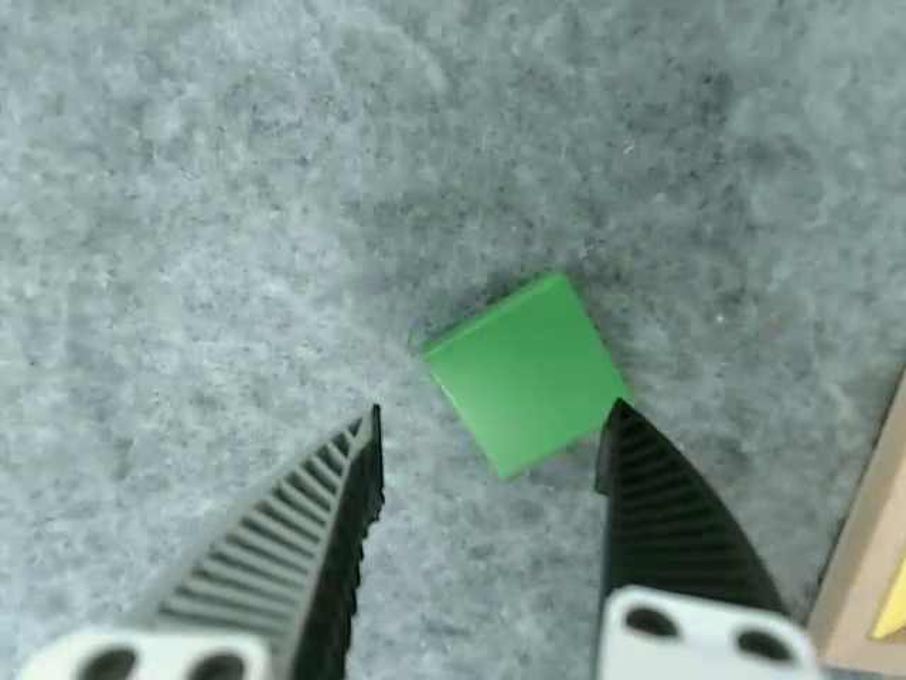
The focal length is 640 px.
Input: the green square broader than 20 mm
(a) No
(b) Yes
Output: b
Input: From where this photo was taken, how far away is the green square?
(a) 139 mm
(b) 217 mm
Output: a
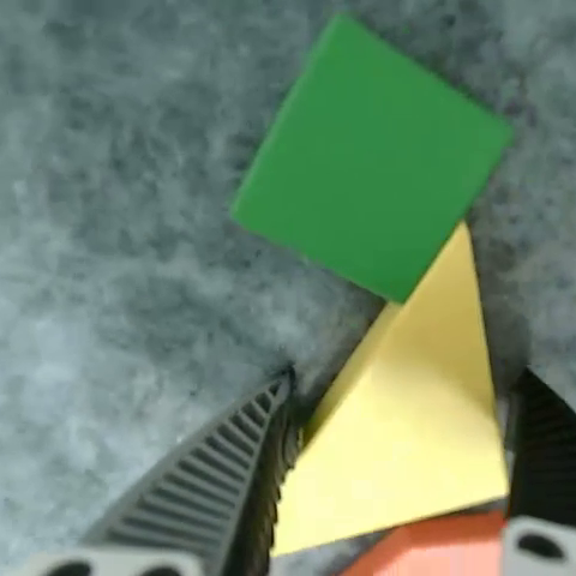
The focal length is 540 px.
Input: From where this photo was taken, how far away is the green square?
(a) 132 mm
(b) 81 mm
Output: b
